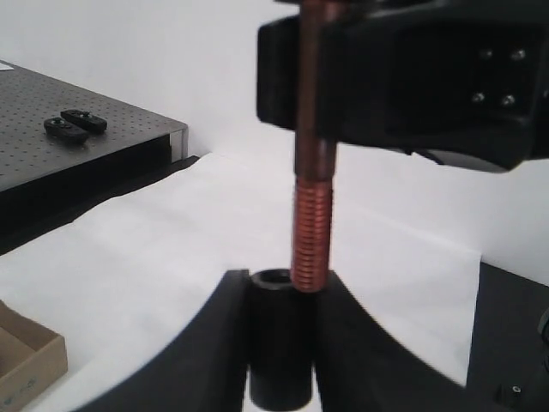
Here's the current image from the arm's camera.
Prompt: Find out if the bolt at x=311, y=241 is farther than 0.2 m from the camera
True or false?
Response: False

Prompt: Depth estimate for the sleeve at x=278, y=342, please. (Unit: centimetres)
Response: 10.6 cm

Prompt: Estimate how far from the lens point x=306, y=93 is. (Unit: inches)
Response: 3.3 in

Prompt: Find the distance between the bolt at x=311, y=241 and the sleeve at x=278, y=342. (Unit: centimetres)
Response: 3.0 cm

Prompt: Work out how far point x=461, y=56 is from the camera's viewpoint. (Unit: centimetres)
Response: 10.6 cm

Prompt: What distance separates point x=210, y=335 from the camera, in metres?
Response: 0.082 m

